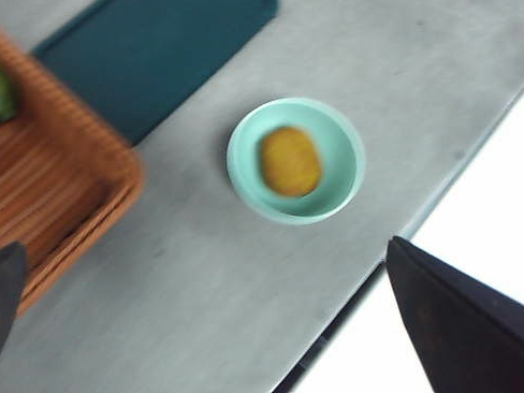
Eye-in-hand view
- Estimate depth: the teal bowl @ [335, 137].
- 47.7 centimetres
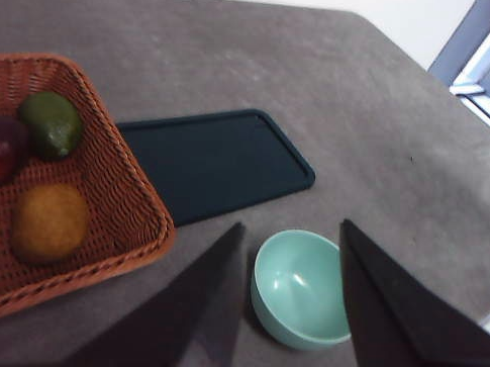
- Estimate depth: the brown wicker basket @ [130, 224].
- 43.8 centimetres
